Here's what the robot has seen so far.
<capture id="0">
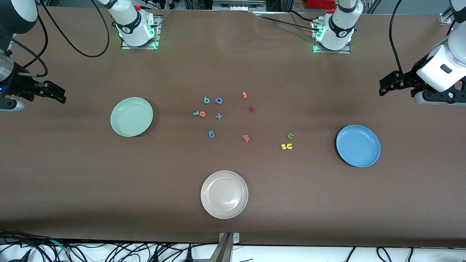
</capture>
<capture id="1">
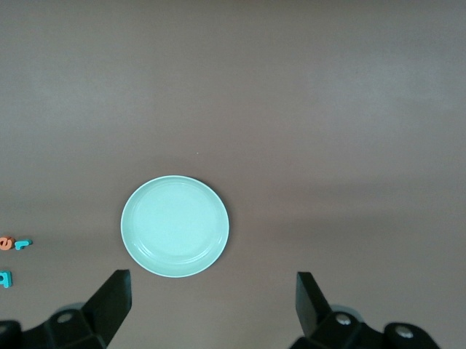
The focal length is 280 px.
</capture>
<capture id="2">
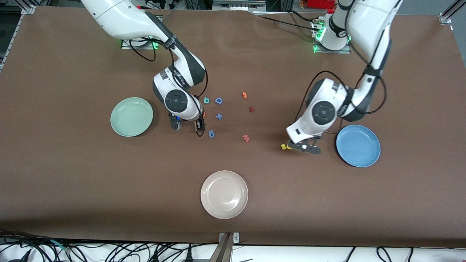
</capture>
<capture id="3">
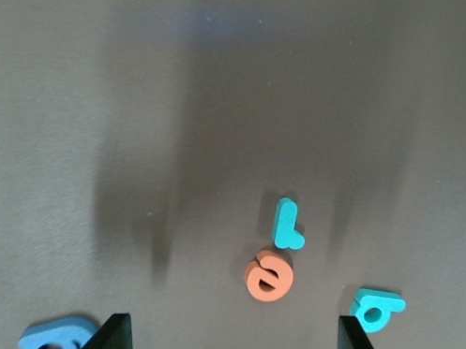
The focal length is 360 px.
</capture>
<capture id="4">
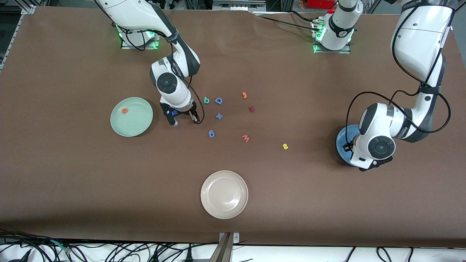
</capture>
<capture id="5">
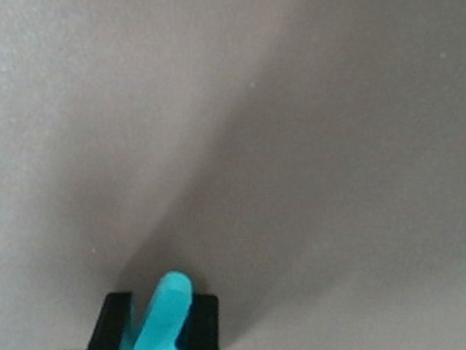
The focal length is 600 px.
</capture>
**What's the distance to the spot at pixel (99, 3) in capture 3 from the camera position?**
16.1 cm

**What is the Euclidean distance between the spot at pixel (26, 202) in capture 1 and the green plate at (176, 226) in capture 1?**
28.2 cm

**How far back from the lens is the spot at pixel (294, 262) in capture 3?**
19.9 cm

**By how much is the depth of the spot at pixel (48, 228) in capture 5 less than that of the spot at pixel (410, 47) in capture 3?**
3.1 cm

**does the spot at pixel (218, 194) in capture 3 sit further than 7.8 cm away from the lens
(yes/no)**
yes

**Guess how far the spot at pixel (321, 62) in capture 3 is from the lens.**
18.0 cm

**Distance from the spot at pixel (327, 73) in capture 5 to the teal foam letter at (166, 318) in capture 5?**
7.2 cm

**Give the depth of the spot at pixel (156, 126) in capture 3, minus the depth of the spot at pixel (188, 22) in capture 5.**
3.6 cm

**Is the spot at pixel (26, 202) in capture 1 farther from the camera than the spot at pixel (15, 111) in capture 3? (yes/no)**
yes

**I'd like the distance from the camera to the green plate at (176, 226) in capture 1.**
54.5 cm

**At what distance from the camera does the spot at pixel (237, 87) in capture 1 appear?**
51.2 cm

